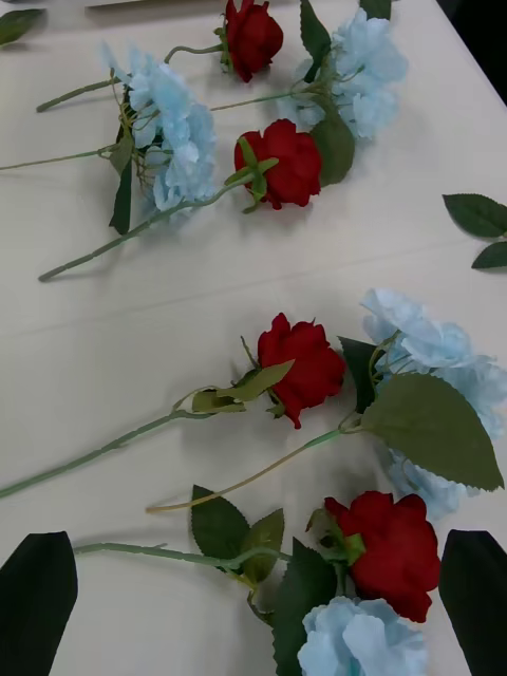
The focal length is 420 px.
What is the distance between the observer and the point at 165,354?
395 millimetres

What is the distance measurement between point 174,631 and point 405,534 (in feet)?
0.616

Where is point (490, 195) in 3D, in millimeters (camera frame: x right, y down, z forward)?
(278, -165, 471)

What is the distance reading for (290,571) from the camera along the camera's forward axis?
0.272 meters

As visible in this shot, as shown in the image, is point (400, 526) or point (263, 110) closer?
point (400, 526)

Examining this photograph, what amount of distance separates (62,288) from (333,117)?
13.93 inches

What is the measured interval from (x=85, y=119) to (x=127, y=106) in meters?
0.144

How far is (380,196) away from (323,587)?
0.393m

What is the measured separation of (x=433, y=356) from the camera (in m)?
0.284

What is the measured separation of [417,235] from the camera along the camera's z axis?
449 millimetres

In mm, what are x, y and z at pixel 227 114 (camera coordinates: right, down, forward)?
(-26, -281, 515)

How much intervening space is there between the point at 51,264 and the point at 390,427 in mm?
365

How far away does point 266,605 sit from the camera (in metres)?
0.318

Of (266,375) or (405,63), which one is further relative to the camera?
(405,63)

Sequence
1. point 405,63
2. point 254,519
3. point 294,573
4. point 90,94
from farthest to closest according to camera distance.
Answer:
point 90,94, point 405,63, point 254,519, point 294,573

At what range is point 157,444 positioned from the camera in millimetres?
364

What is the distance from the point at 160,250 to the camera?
1.439 ft

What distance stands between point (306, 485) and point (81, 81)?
562 millimetres

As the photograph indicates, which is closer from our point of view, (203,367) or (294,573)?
(294,573)

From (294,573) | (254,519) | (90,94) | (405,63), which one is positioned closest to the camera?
(294,573)

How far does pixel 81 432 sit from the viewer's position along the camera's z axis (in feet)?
1.204

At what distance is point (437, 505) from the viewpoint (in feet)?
1.045

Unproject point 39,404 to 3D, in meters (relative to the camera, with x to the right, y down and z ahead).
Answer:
(-0.190, 0.059, 0.376)
